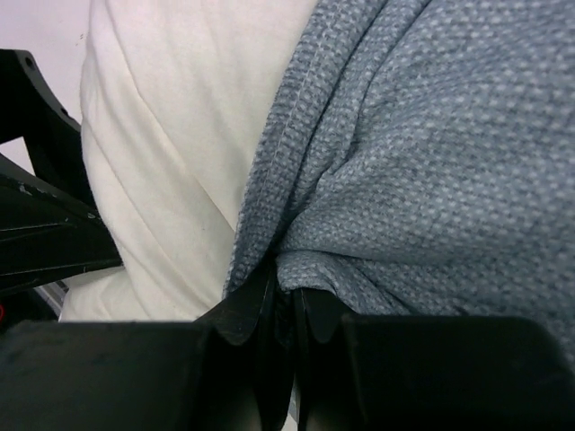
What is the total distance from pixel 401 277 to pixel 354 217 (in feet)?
0.078

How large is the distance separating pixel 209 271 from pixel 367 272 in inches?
2.79

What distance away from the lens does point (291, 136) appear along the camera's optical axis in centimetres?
11.4

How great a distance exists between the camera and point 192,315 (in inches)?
6.46

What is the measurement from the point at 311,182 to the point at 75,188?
0.187 meters

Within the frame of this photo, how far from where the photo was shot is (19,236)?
153mm

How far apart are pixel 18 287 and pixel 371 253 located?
0.156m

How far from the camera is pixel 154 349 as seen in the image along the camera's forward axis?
0.105 ft

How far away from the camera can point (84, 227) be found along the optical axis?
165mm

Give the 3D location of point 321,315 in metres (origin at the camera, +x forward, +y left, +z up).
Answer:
(0.082, -0.008, -0.023)

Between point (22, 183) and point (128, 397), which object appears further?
point (22, 183)

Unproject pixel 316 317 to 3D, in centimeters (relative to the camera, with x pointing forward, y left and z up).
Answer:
(8.1, -0.7, -2.4)

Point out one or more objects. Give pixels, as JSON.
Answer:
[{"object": "pillowcase", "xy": [431, 162]}]

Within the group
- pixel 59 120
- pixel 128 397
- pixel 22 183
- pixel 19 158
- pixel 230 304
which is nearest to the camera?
pixel 128 397

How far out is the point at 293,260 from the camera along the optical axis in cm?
12.0

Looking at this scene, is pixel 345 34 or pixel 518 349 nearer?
pixel 518 349

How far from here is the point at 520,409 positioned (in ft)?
0.092

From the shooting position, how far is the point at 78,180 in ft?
0.756
